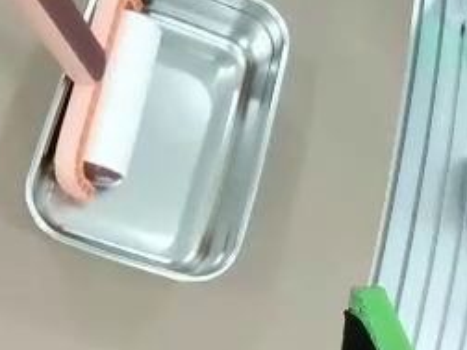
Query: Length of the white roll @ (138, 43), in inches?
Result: close to 4 in
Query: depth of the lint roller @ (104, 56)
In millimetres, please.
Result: Its depth is about 381 mm.
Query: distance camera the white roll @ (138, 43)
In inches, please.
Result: Its depth is about 16 in.
